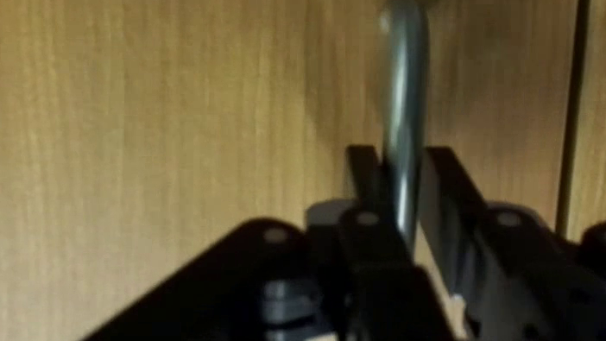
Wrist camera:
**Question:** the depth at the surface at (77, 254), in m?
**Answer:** It's about 0.193m away.

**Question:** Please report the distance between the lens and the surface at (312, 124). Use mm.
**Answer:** About 186mm.

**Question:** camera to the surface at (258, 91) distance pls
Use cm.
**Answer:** Roughly 18.5cm from the viewpoint.

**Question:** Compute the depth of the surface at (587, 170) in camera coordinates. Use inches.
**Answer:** The camera is 7.3in from the surface at (587, 170).

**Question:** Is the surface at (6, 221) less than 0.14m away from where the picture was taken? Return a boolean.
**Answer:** False

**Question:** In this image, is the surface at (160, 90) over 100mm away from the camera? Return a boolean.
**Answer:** True

